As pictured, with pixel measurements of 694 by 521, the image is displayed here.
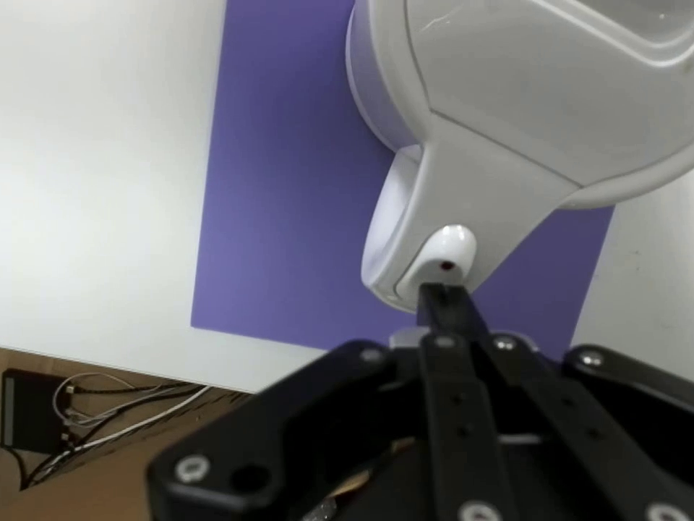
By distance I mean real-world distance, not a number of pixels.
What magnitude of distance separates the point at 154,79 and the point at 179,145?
40 mm

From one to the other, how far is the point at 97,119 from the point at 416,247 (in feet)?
0.806

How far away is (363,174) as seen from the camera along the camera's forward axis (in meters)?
0.333

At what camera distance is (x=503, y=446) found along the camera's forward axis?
0.307 ft

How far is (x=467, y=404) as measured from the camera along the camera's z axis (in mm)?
96

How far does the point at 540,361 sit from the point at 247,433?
68 millimetres

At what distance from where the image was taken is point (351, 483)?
0.114m

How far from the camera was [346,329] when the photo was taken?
359mm

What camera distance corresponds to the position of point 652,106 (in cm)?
15.1

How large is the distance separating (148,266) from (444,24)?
10.45 inches

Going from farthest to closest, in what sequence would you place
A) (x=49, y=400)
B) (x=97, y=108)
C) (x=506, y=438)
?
(x=49, y=400) > (x=97, y=108) > (x=506, y=438)

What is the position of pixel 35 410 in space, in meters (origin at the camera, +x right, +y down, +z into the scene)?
(-0.681, 0.328, 1.160)

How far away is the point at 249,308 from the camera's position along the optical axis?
1.165 feet

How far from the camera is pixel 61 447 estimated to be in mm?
1186

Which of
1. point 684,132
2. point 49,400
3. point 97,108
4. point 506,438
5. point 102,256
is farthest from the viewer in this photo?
point 49,400

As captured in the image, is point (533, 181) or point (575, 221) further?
point (575, 221)

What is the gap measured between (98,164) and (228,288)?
11.1 cm

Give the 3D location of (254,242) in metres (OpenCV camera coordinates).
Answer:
(-0.060, -0.012, 0.344)

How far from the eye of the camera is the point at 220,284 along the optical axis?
1.150ft

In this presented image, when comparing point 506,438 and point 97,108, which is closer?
point 506,438

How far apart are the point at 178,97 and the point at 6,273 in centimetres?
16.5

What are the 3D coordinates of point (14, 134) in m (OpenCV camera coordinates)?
(-0.203, -0.077, 0.326)

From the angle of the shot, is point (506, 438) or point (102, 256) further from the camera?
point (102, 256)
